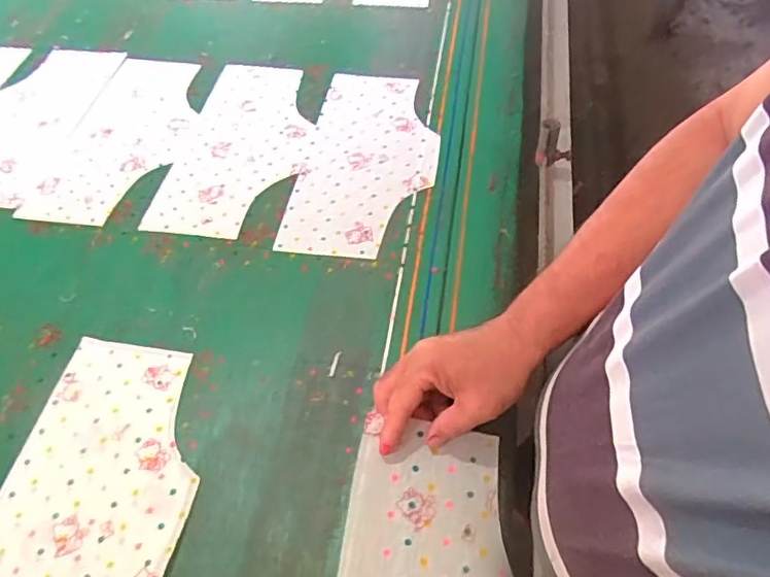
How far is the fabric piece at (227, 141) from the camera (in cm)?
76.6
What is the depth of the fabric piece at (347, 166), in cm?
73.9
